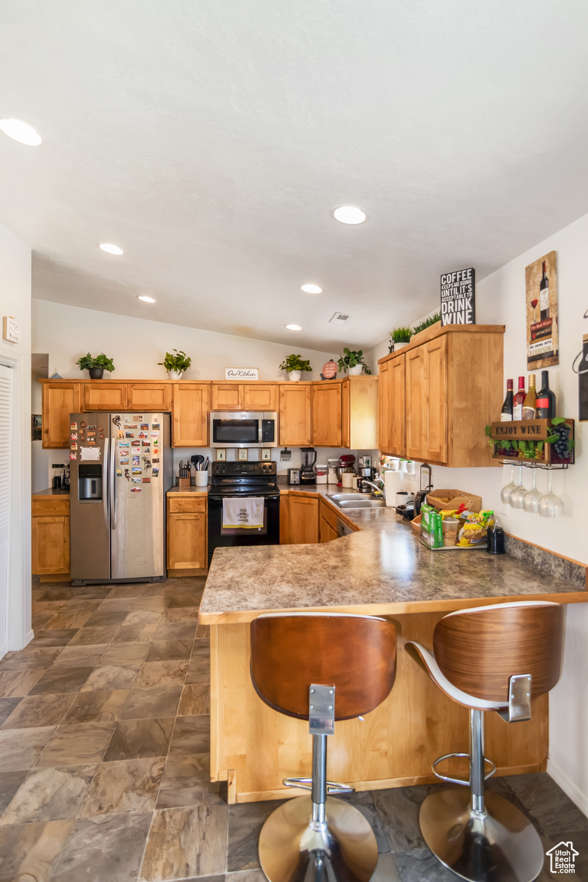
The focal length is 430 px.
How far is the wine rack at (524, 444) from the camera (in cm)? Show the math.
Opposite edges: (485, 435), (574, 433)
Real size ≈ 37.2 cm
Apparent size = √((574 - 485)² + (435 - 433)²) = 89 px
Depth = focal length · real size / apparent size = 430 · 37.2 / 89 = 179.7 cm
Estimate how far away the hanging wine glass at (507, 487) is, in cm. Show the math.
Opposite edges: (513, 468), (500, 499)
Real size ≈ 15.9 cm
Apparent size = √((513 - 500)² + (499 - 468)²) = 34 px
Depth = focal length · real size / apparent size = 430 · 15.9 / 34 = 201.1 cm
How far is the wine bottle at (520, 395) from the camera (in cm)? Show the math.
Opposite edges: (523, 376), (515, 420)
Real size ≈ 21.0 cm
Apparent size = √((523 - 515)² + (420 - 376)²) = 45 px
Depth = focal length · real size / apparent size = 430 · 21.0 / 45 = 200.7 cm
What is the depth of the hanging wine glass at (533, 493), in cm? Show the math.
Opposite edges: (536, 469), (524, 511)
Real size ≈ 19.3 cm
Apparent size = √((536 - 524)² + (511 - 469)²) = 44 px
Depth = focal length · real size / apparent size = 430 · 19.3 / 44 = 188.6 cm
